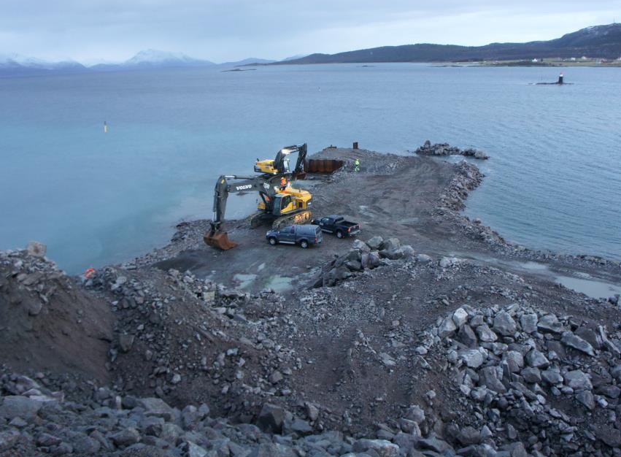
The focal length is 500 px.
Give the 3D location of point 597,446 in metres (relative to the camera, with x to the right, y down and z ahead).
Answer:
(7.14, 5.42, 12.48)

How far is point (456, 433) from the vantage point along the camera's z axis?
12.6m

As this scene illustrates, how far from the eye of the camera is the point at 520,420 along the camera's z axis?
42.9ft

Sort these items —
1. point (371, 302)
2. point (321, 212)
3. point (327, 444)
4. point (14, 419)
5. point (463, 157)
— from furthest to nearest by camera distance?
point (463, 157)
point (321, 212)
point (371, 302)
point (327, 444)
point (14, 419)

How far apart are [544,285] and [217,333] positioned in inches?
512

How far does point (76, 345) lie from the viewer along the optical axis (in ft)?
44.6

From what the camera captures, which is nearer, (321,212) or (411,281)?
(411,281)

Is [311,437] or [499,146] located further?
[499,146]

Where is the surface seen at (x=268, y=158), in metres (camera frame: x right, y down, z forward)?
(-4.96, -8.31, 59.60)

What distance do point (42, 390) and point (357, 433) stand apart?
7430 mm

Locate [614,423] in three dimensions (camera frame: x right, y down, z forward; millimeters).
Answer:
(7788, 4996, 12827)

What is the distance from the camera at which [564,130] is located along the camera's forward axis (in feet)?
234

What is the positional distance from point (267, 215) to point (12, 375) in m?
20.5

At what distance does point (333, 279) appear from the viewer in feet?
69.2

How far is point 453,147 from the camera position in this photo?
59161mm

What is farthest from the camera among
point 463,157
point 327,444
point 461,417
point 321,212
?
point 463,157

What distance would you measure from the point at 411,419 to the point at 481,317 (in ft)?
15.8

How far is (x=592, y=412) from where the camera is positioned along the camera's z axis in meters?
13.1

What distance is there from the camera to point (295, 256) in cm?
2623

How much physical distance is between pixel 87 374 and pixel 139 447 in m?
5.26

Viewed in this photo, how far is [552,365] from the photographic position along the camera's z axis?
1438 centimetres

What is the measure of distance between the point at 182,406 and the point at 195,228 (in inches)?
840

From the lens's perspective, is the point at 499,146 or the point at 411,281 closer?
the point at 411,281
